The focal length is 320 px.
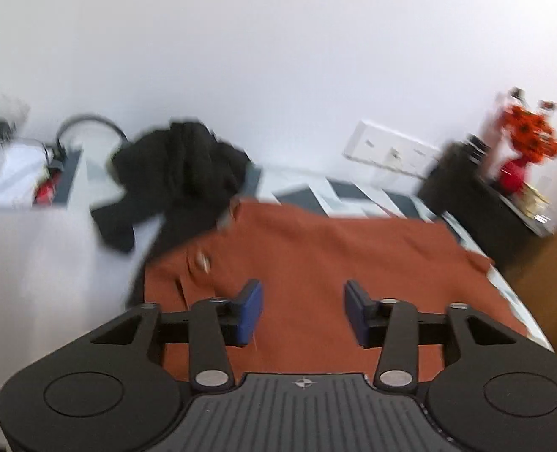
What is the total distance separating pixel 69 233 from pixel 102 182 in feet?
0.394

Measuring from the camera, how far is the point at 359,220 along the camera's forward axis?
24.27 inches

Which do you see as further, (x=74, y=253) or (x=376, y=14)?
(x=376, y=14)

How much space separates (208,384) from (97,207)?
0.412m

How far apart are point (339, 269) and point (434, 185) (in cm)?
53.4

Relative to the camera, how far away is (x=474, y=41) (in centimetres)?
58.0

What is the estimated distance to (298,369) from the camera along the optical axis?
1.082 ft

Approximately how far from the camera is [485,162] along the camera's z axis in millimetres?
880

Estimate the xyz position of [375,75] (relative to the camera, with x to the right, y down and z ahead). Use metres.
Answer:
(0.205, -0.323, 0.596)

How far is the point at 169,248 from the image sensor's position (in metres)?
0.382

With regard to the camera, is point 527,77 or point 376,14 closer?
point 376,14

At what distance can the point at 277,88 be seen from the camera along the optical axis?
562 mm

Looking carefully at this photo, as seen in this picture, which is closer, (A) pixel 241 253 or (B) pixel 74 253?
(B) pixel 74 253

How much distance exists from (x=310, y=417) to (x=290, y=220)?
0.461 m

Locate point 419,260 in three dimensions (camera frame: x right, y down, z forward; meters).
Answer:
(0.291, 0.074, 0.603)

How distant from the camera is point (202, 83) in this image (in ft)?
1.685

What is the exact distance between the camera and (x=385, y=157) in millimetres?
759

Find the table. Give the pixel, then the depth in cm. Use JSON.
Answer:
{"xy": [40, 253], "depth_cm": 30.7}
